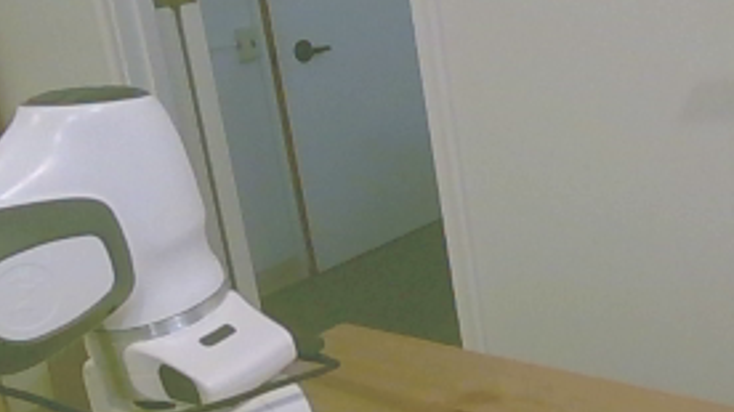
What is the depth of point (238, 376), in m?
0.58
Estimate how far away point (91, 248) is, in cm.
53.9
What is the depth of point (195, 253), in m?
0.61
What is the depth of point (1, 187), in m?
0.53
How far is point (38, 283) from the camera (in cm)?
52.1
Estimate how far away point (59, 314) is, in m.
0.53
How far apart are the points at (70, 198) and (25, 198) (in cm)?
2.1
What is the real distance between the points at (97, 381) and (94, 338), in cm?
9.6
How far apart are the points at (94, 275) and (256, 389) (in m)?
0.11
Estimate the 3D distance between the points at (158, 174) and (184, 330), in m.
0.09
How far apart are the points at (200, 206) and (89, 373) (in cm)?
16.7
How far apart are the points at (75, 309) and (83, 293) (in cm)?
0.9
